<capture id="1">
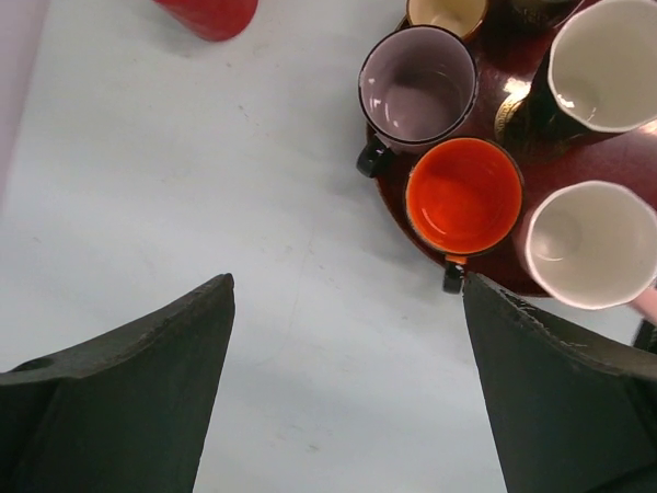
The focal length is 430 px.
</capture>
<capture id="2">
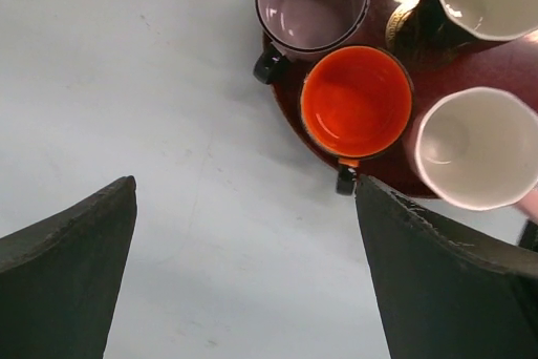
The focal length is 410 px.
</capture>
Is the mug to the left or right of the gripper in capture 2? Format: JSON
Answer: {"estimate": "right"}
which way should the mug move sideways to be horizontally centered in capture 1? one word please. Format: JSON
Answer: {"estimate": "left"}
